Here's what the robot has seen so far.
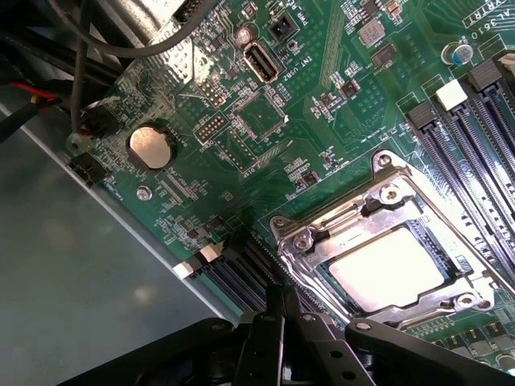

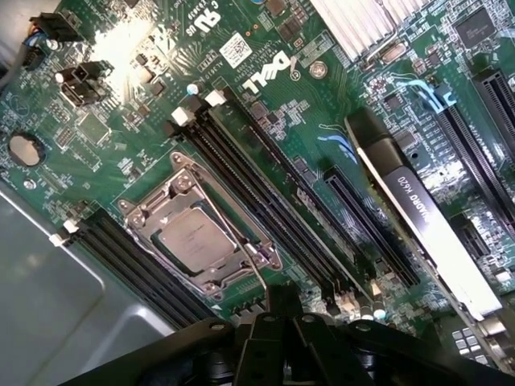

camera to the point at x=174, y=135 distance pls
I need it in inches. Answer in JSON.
{"result_in": 6.6}
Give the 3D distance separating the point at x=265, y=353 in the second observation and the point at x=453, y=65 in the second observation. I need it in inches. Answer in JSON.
{"result_in": 5.8}
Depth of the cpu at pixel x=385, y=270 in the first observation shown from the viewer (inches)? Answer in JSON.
{"result_in": 5.9}
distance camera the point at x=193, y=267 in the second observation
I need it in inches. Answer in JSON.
{"result_in": 8.7}
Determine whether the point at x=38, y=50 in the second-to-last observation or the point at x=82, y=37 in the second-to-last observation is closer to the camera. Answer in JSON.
{"result": "point at x=82, y=37 in the second-to-last observation"}
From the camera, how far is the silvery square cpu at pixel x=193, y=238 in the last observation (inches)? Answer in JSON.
{"result_in": 8.1}
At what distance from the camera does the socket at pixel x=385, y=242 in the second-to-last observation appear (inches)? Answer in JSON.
{"result_in": 5.6}
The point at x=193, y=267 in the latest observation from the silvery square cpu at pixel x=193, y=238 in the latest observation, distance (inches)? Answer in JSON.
{"result_in": 1.0}
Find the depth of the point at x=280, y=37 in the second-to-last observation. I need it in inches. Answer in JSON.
{"result_in": 4.3}
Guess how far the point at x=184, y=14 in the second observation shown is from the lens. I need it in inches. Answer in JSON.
{"result_in": 6.0}
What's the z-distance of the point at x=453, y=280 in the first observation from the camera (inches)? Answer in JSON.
{"result_in": 5.8}
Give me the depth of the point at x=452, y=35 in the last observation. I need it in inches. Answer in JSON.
{"result_in": 5.5}
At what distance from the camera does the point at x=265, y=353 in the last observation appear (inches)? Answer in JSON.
{"result_in": 3.2}
